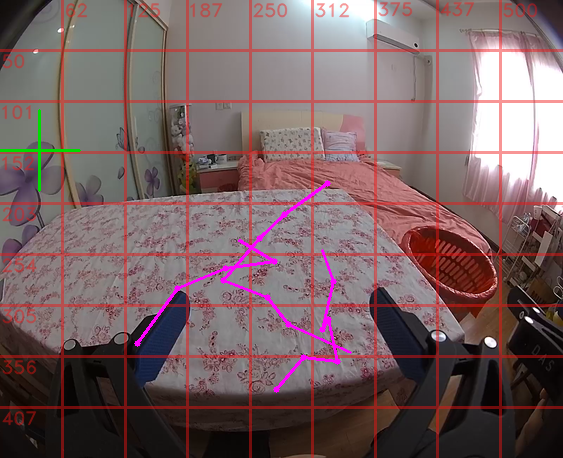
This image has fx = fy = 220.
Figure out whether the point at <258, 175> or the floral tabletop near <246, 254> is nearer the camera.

The floral tabletop near <246, 254>.

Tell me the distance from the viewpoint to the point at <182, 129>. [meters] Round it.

2.0 m.

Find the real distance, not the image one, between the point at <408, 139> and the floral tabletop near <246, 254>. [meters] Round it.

3.3 m.

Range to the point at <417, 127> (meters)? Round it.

2.5 m.

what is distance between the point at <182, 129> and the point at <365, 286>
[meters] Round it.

2.3 m.

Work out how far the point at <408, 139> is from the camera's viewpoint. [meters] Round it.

2.6 m.

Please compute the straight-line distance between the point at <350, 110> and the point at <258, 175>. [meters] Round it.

1.6 m.

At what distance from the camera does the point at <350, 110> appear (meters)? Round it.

2.3 m.

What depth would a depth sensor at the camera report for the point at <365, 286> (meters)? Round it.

0.3 m.

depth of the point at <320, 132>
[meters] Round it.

2.3 m.

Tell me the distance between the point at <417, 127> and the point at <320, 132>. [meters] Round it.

1.7 m.

